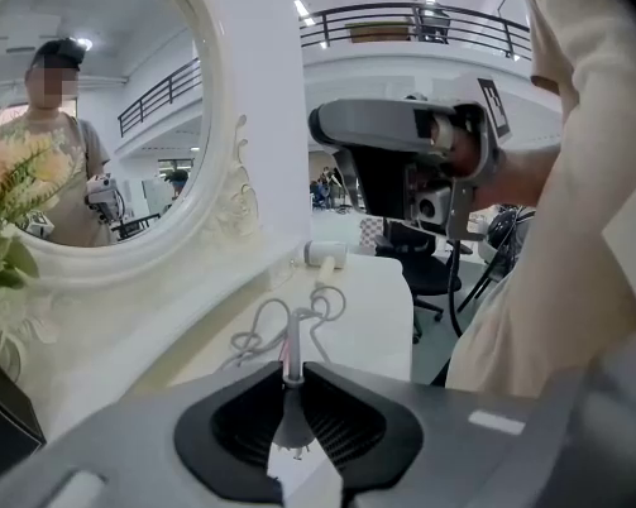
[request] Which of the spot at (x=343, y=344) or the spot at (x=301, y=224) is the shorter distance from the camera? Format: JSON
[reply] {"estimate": "spot at (x=343, y=344)"}
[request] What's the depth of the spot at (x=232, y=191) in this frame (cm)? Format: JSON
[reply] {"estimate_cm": 43.3}
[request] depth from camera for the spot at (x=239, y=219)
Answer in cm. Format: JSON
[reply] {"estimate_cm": 46.4}
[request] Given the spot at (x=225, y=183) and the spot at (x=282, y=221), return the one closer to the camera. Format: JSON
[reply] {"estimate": "spot at (x=225, y=183)"}
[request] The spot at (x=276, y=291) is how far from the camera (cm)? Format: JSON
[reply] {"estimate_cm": 44.9}
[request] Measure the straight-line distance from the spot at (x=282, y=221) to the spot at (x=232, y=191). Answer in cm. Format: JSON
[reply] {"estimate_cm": 32.3}
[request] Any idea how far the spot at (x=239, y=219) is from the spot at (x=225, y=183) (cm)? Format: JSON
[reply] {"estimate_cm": 9.6}
